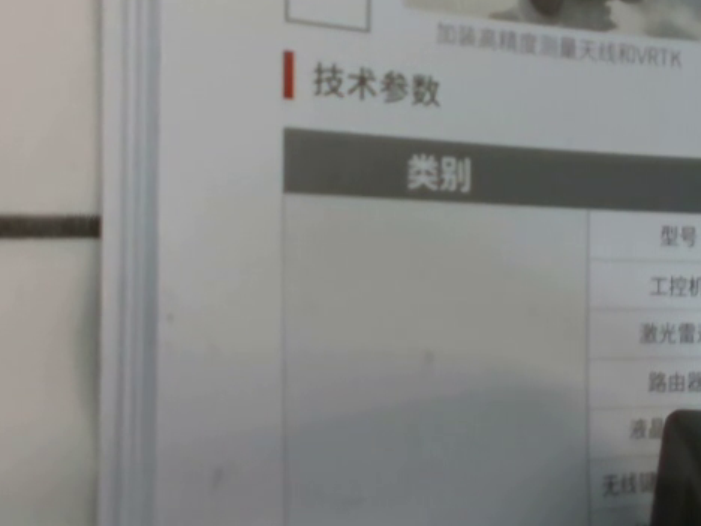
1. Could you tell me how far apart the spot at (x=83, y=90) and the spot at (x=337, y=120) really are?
3.3 centimeters.
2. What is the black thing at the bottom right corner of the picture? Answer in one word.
Gripper
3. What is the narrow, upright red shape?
A printed red bar
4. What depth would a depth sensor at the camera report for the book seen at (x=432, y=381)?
12.7 centimeters.
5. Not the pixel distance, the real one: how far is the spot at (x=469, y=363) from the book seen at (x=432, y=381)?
0.6 centimeters.
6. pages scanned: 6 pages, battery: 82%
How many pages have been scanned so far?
6 pages have been scanned so far.
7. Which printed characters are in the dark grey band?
类别
